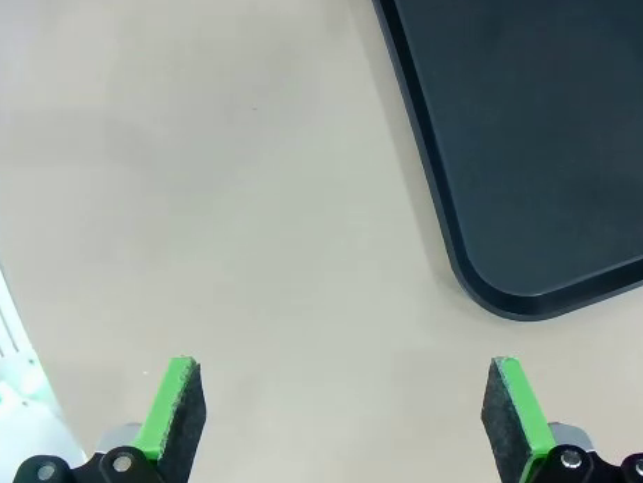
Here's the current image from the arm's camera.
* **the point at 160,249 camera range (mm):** 336
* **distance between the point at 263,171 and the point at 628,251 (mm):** 258
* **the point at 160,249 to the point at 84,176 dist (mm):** 78
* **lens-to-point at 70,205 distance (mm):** 336
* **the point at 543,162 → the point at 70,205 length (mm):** 329
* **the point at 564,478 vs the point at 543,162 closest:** point at 564,478
